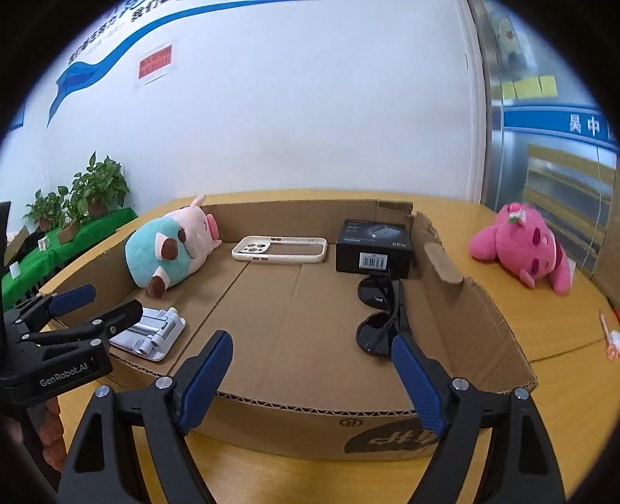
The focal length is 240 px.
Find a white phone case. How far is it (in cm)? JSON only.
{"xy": [281, 250], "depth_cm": 38.5}
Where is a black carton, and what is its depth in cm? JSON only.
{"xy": [374, 246], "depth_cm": 29.3}
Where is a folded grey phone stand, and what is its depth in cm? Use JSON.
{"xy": [151, 333], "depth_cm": 19.5}
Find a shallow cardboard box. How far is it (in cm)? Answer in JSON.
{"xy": [310, 423], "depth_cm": 8.7}
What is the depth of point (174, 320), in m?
0.214
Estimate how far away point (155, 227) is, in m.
0.255
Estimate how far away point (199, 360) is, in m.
0.081
